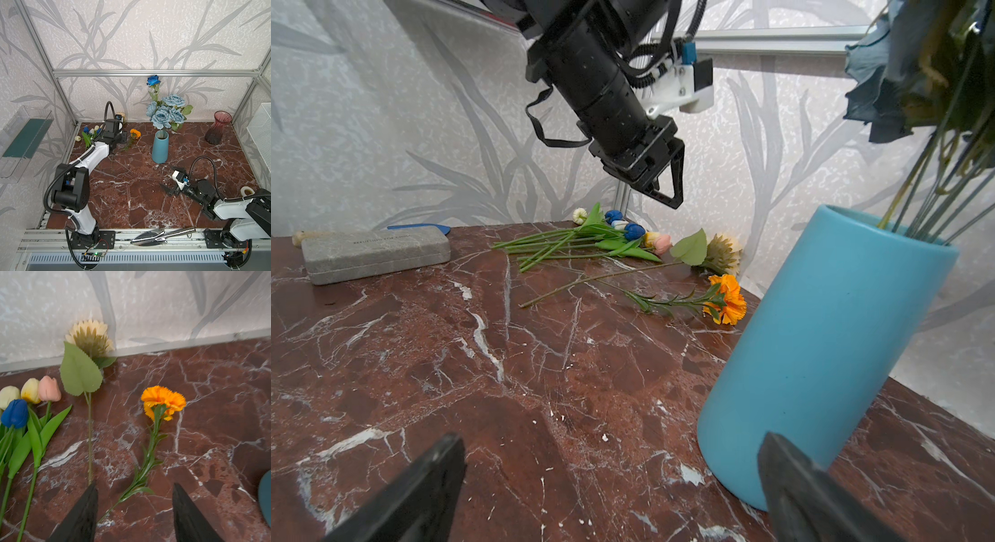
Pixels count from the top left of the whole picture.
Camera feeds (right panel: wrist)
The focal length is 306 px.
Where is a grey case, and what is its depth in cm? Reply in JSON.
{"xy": [372, 256], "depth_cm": 40.5}
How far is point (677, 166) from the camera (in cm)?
33.6
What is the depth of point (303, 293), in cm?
36.2
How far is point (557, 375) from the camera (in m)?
0.33
